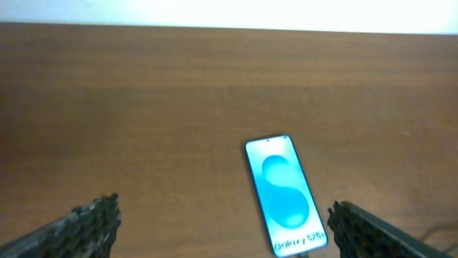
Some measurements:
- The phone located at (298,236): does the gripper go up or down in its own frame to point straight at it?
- It's down.
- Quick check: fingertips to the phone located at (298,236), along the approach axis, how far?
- Estimated 13.6 cm.
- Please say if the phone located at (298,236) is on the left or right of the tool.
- Confirmed: right.
